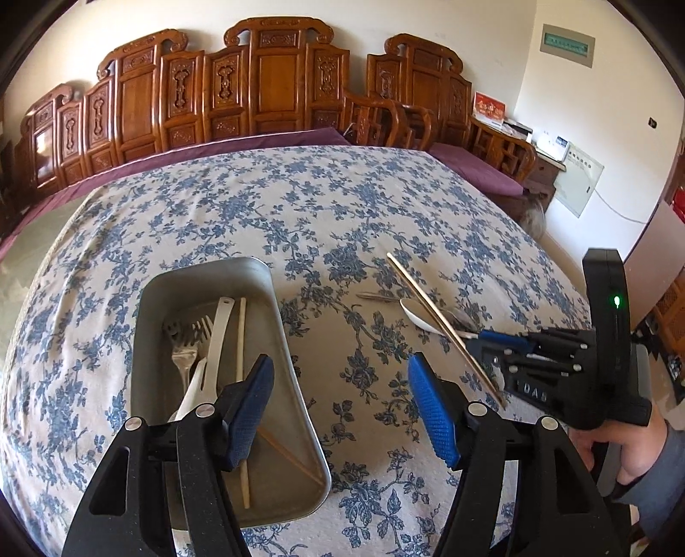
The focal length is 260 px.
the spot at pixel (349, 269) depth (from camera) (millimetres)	309
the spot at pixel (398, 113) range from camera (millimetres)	679
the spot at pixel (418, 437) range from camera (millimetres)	186
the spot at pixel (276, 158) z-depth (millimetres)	533
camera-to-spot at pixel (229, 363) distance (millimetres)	211
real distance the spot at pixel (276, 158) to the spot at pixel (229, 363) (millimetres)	490
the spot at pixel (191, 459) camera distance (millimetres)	52
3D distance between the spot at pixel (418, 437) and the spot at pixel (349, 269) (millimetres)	198
